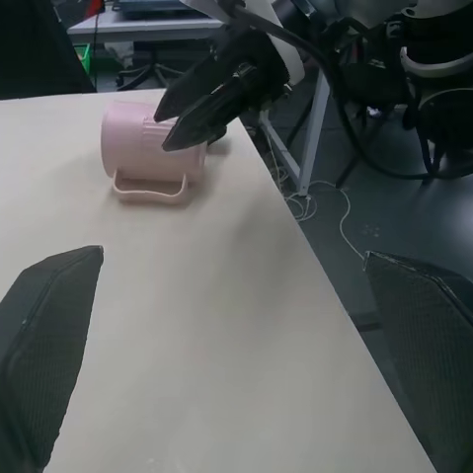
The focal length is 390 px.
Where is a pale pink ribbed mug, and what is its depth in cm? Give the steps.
Position in the image: (132, 138)
Opposite edges: (101, 149), (204, 158)
Size in pixels = sqrt((204 - 101)^2 + (158 - 149)^2) = 103 px
Actual size ≈ 10.5 cm
Distance from the camera = focal length * actual size / size in pixels = 390 * 10.5 / 103 = 39.8 cm
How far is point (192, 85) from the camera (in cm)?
28.9
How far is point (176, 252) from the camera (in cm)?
35.2
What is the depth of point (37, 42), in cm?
85.1
